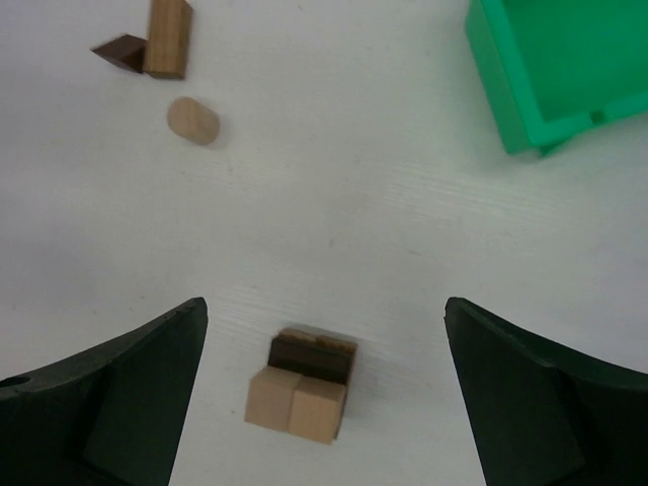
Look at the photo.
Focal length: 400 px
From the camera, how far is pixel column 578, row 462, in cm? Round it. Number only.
7
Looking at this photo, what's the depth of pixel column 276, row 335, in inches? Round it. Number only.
12
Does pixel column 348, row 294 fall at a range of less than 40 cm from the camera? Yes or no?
yes
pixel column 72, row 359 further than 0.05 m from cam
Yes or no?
yes
